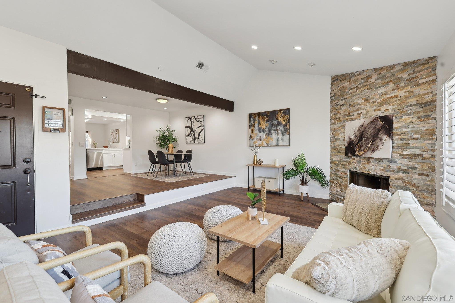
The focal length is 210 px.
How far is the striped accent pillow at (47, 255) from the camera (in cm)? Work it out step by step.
Opposite edges: (34, 240), (65, 280)
Real size ~ 29.4 cm
Size in pixels = sqrt((65 - 34)**2 + (280 - 240)**2) = 51 px
Distance = focal length * real size / size in pixels = 210 * 29.4 / 51 = 121.1 cm
